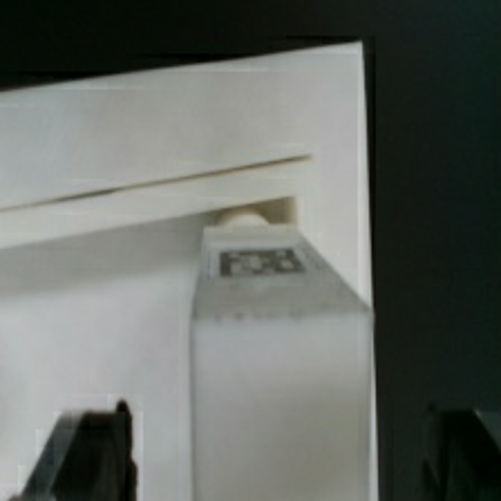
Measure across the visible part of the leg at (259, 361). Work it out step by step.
Real size ~ 3.2 cm
Opposite edges: (193, 361), (372, 361)
Apparent size = 372 - 193 = 179 px
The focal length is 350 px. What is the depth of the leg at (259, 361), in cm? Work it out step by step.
Distance from the camera = focal length * real size / apparent size = 350 * 3.2 / 179 = 6.3 cm
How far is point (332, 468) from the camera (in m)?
0.064
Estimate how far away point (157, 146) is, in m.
0.113
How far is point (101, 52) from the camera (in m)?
0.135
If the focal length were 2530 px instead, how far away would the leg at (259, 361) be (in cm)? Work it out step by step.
Distance from the camera = focal length * real size / apparent size = 2530 * 3.2 / 179 = 45.2 cm
